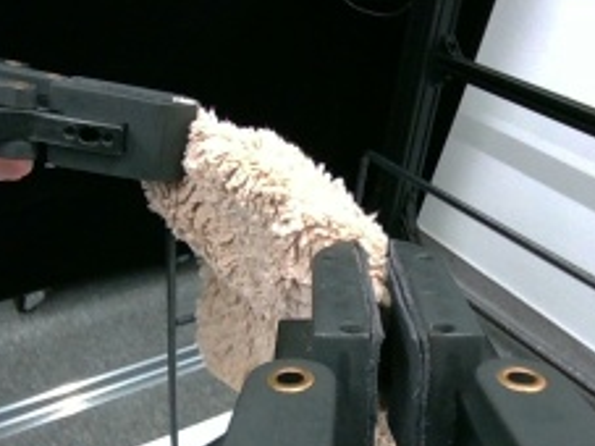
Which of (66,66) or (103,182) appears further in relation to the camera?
(103,182)

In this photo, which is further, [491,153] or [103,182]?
[491,153]

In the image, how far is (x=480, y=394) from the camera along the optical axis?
0.216 ft

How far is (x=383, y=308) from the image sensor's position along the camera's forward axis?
0.320ft

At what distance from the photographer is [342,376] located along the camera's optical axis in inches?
3.03

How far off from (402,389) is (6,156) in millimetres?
135

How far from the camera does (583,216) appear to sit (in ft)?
4.468

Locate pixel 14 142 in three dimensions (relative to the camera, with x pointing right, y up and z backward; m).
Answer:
(-0.079, 0.022, -0.165)

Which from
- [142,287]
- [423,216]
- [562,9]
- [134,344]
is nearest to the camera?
[562,9]

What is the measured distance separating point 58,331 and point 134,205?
1.221 ft

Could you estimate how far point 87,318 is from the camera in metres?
1.507

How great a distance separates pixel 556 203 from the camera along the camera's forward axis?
1.415 meters

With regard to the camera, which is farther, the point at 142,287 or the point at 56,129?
the point at 142,287

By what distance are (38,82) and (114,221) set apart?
133.6 cm

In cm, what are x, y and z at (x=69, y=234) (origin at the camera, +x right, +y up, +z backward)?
(-55.1, -3.0, -140.7)

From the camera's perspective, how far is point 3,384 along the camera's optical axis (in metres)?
1.290

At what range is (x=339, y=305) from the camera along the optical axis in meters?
0.085

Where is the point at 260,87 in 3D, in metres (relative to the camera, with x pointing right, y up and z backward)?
(-0.083, 0.312, -1.348)

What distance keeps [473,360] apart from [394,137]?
54.05 inches

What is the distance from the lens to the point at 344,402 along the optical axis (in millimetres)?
77

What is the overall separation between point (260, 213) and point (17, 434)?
127.1 centimetres

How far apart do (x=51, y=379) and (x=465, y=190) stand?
1.207 m

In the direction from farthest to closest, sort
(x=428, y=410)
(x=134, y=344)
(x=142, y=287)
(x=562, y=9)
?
(x=142, y=287) → (x=134, y=344) → (x=562, y=9) → (x=428, y=410)
